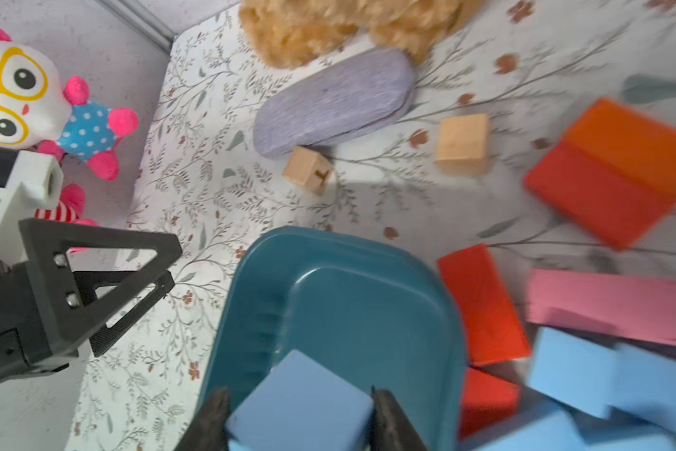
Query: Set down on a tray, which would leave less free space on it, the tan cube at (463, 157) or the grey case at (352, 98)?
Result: the grey case
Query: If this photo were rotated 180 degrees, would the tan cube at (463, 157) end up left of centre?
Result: yes
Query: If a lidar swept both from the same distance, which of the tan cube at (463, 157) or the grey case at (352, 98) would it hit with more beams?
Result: the grey case
